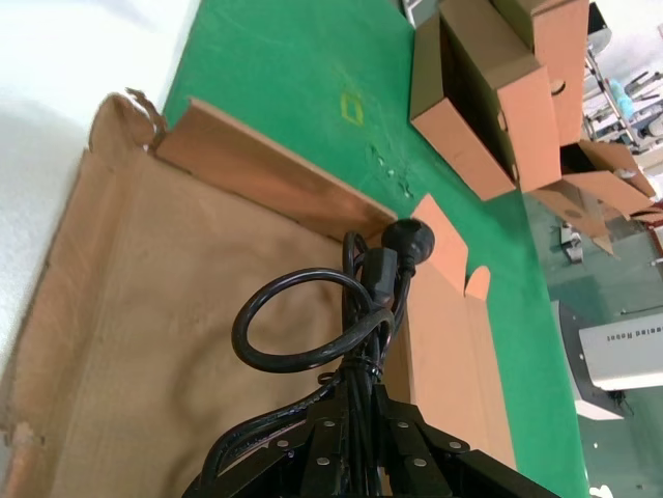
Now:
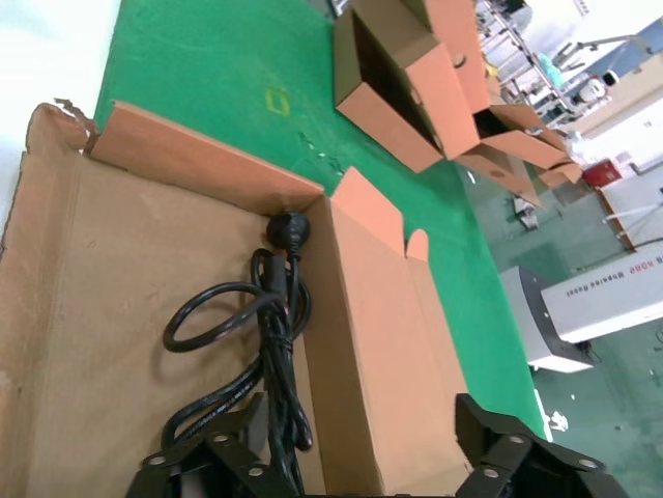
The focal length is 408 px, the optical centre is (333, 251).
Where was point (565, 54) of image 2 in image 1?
[639, 83]
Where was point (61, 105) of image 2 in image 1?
[133, 96]
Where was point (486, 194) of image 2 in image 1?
[533, 219]
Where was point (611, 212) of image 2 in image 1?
[662, 255]
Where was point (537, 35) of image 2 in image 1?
[611, 60]
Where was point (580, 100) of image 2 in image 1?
[648, 133]
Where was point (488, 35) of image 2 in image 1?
hidden
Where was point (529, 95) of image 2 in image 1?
[593, 122]
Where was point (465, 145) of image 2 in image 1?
[545, 180]
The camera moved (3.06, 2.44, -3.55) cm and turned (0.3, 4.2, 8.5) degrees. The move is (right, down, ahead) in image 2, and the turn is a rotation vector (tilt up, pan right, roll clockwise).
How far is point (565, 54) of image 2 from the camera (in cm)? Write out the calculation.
Match in image 1: (639, 83)
Lens distortion: small
With the camera's turn undone = (639, 83) rotated by (-0.3, -4.2, -8.5) degrees = (568, 54)
Parallax in x = 568 - 565 = 3 px, too small to triangulate
Estimated depth ~ 493.5 cm
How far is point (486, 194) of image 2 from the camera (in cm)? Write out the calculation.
Match in image 1: (533, 219)
Lens distortion: small
With the camera's turn undone = (533, 219) rotated by (-0.3, -4.2, -8.5) degrees = (491, 196)
Parallax in x = 491 - 486 = 5 px, too small to triangulate
Estimated depth ~ 339.6 cm
